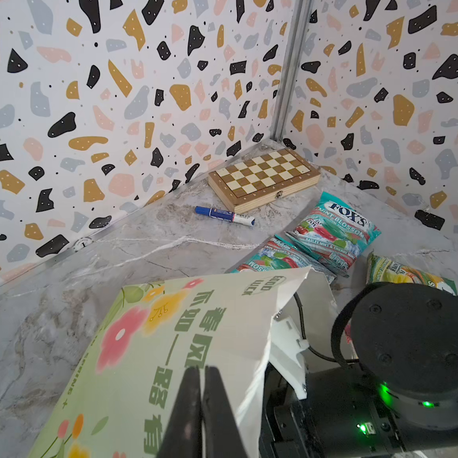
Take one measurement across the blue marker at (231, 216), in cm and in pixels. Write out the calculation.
Physical size ≈ 12.9 cm
Opposite edges: (194, 208), (254, 222)
Apparent size = √((254 − 194)² + (222 − 208)²) = 62 px
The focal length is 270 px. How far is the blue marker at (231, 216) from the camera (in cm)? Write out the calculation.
Depth = focal length × physical size ÷ apparent size = 270 × 12.9 ÷ 62 = 56.2 cm
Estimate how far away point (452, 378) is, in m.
0.124
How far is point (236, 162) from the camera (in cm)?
69.8
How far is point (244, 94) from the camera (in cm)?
64.7
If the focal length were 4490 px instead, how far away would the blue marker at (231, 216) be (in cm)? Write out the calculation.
Depth = focal length × physical size ÷ apparent size = 4490 × 12.9 ÷ 62 = 934.2 cm
